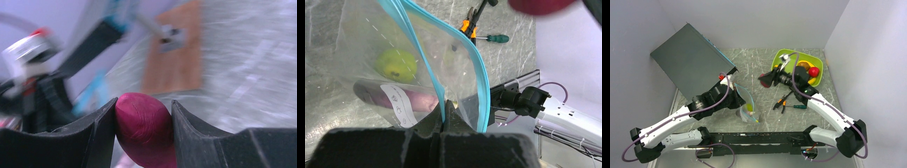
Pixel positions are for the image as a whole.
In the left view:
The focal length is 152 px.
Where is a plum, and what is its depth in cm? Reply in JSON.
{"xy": [145, 133], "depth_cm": 11.2}
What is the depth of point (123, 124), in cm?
11.7
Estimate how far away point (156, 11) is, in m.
0.751
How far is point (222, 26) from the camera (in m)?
0.514
